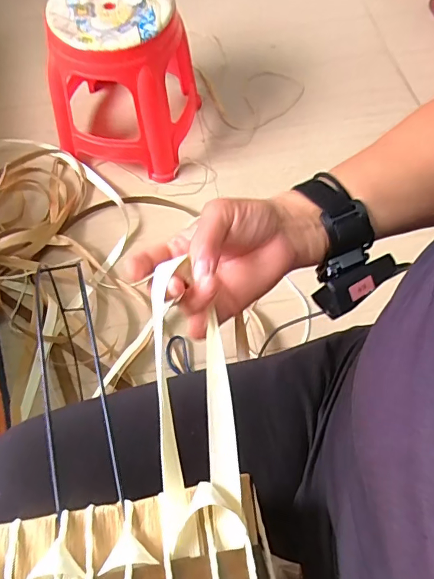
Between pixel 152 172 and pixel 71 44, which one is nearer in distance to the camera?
pixel 71 44

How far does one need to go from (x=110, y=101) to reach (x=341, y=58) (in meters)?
0.613

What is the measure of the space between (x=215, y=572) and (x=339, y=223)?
0.260 meters

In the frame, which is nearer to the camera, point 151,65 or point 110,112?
point 151,65

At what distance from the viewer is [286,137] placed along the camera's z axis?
113.6 cm

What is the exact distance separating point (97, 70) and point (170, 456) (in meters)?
0.812

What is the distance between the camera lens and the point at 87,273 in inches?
37.51

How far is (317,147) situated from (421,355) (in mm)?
1013

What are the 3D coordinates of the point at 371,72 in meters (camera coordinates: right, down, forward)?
(0.411, -0.577, 1.235)

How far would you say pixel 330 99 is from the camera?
3.939 feet

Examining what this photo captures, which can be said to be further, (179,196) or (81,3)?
(179,196)

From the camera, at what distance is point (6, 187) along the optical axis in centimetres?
102.5

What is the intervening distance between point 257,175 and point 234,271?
822 mm

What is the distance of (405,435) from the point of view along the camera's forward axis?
0.213 m

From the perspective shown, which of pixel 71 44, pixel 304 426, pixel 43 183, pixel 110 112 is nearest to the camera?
pixel 304 426

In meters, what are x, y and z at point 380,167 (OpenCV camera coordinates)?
(0.129, -0.096, 0.362)

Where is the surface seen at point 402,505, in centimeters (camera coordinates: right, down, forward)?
(8.7, 10.2, 20.6)

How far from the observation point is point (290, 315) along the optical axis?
88.0cm

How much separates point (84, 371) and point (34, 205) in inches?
18.08

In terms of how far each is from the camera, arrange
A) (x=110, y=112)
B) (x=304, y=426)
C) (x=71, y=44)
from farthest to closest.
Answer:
(x=110, y=112)
(x=71, y=44)
(x=304, y=426)

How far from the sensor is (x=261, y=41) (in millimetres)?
1190

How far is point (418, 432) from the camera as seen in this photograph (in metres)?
0.208

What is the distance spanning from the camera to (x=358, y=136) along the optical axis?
1.167m
